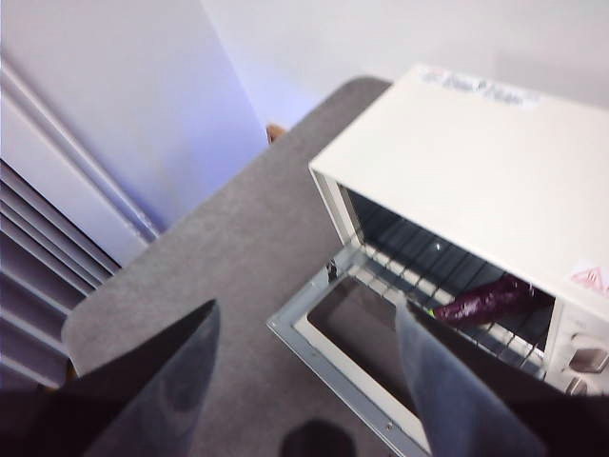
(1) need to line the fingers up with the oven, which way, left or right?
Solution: right
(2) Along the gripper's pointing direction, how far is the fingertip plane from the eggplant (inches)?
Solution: about 9.9 inches
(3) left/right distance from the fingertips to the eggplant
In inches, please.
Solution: right: 6.9 inches
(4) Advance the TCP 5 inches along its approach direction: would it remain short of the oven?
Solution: yes
